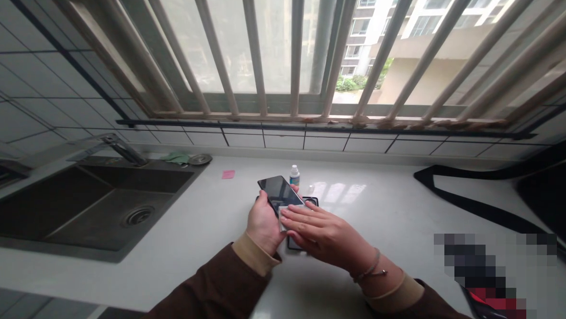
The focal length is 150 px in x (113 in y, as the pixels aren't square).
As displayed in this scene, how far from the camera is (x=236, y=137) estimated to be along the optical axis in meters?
0.583

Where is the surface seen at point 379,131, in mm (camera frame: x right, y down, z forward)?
(312, -121, 493)

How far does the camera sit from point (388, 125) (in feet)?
1.542

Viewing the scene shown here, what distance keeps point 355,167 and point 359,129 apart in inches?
9.28

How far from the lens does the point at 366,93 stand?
421 millimetres

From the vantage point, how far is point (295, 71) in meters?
0.392

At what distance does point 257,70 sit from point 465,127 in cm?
64.6

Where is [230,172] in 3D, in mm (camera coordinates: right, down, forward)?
(-192, 61, 562)

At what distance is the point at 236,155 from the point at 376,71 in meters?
0.565

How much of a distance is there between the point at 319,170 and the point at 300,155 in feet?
0.547

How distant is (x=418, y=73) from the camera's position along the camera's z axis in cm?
36.8

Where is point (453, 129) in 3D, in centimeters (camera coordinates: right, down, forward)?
(51.7, -12.2, 45.9)

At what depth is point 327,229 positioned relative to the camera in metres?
0.251

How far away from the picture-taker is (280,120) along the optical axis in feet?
1.667

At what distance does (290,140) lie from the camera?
1.842ft

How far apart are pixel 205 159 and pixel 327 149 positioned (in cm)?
48.5

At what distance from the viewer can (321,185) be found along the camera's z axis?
0.848 m
